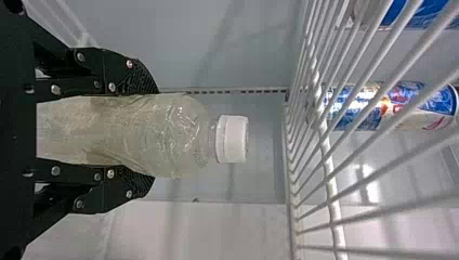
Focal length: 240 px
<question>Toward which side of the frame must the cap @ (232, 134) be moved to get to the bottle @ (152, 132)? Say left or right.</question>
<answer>left</answer>
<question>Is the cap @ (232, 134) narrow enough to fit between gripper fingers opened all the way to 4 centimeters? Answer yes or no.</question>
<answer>Yes</answer>
